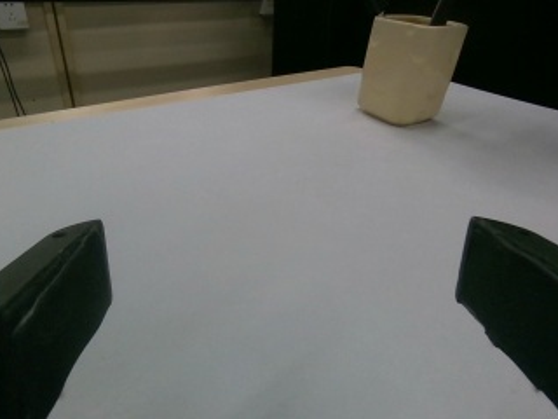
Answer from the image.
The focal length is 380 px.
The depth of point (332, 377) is 17.7 cm.
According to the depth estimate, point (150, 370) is 16.8 cm from the camera.
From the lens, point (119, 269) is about 21.8 cm away.
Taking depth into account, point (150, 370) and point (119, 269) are 7.2 cm apart.
